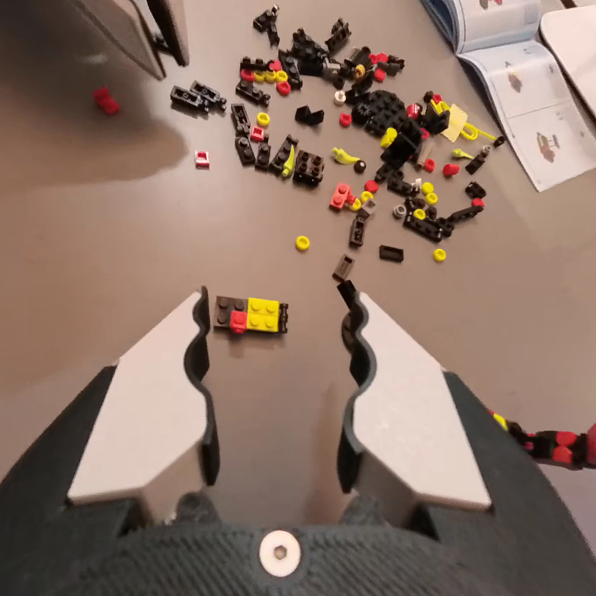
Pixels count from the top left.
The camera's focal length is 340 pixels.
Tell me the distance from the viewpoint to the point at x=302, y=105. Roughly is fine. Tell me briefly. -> About 23 cm from the camera.
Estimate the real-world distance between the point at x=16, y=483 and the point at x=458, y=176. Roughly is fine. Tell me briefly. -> About 29 cm.
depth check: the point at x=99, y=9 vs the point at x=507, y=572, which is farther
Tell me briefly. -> I think the point at x=99, y=9.
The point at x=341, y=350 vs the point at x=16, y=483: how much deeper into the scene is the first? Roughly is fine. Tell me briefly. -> Around 13 cm deeper.
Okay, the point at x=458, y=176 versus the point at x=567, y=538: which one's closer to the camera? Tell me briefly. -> Pretty sure it's the point at x=567, y=538.
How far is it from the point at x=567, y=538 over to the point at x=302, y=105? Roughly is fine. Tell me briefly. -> Somewhere around 25 cm.
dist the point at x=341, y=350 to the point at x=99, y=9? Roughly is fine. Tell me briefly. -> Roughly 19 cm.
